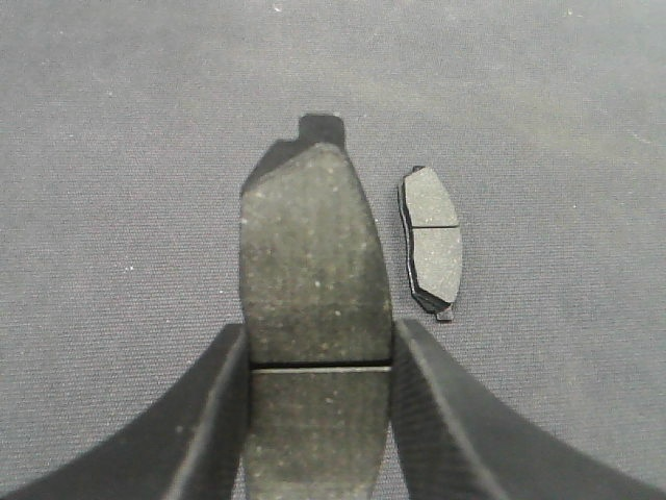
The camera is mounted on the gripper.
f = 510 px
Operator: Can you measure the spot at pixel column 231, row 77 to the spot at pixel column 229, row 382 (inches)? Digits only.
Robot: 13
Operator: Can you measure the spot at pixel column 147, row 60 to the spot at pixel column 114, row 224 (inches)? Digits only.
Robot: 6
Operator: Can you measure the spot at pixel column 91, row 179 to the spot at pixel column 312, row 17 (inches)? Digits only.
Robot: 9
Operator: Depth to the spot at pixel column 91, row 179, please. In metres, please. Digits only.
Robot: 0.34
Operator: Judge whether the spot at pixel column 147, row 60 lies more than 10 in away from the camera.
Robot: Yes.
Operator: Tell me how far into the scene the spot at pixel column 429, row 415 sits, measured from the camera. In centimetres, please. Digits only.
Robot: 9
